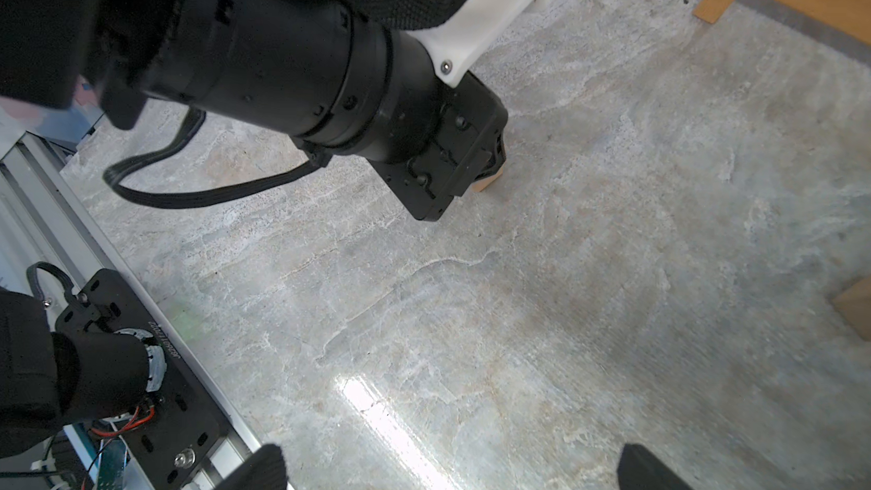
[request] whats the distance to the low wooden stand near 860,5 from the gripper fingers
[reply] 32 centimetres.
